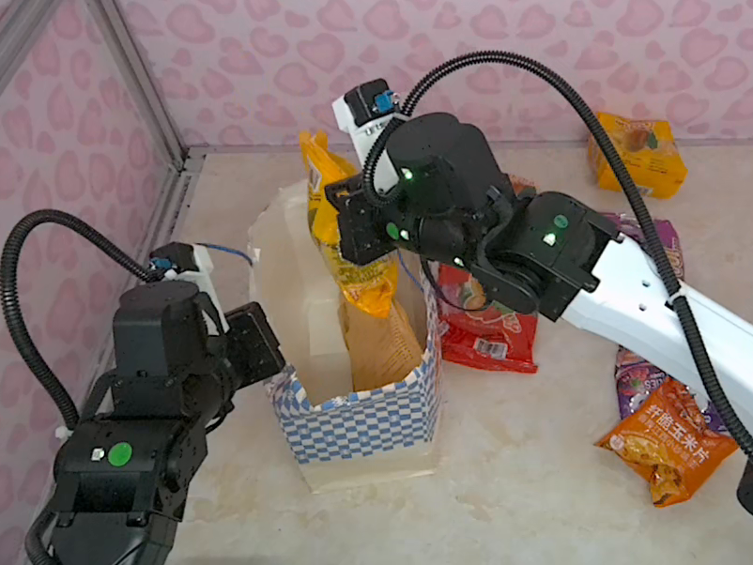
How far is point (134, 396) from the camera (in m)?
0.514
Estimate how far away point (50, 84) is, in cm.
93.2
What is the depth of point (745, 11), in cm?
106.7
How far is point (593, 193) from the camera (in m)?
1.155
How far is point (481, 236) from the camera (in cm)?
50.3
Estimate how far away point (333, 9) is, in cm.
105.8
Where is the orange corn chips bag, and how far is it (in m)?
(668, 438), 0.851 m
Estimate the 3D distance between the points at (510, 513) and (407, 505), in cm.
12.4
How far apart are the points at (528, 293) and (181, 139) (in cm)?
95.1
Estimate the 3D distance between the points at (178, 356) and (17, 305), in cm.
11.2
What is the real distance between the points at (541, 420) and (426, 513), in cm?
18.6
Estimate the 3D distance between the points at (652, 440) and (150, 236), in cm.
84.7
